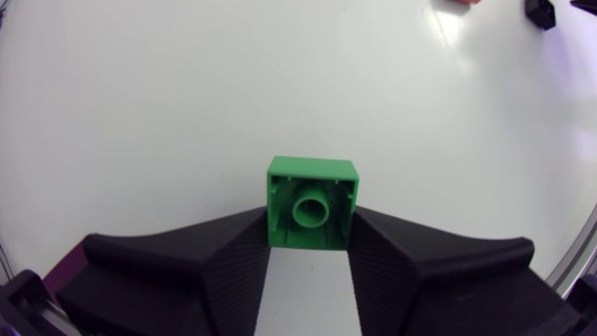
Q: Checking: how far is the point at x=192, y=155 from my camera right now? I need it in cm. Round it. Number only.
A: 17
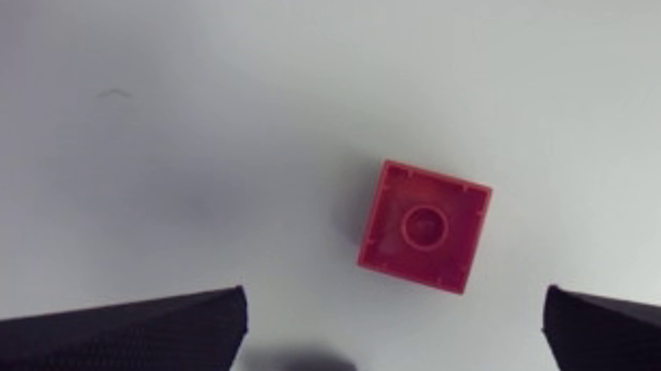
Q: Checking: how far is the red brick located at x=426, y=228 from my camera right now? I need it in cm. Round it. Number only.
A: 14
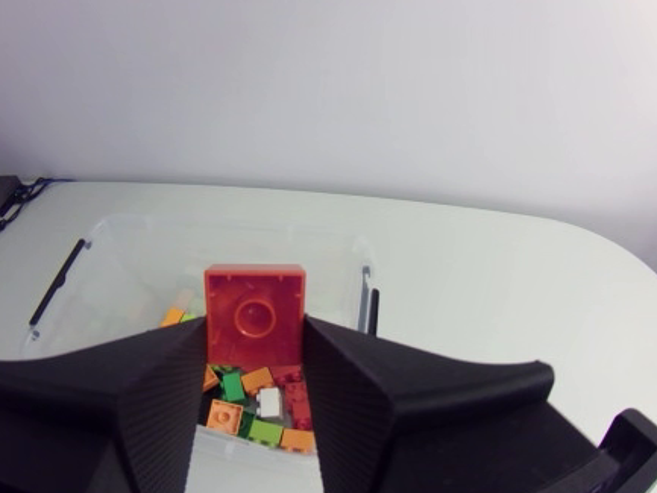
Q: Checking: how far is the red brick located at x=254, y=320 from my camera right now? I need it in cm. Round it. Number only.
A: 11
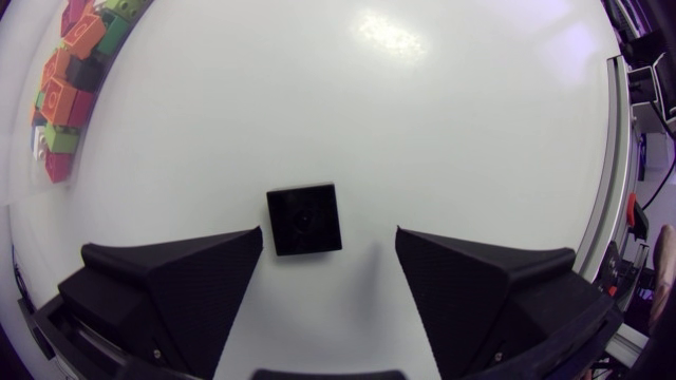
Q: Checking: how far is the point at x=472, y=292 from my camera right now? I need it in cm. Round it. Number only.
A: 5
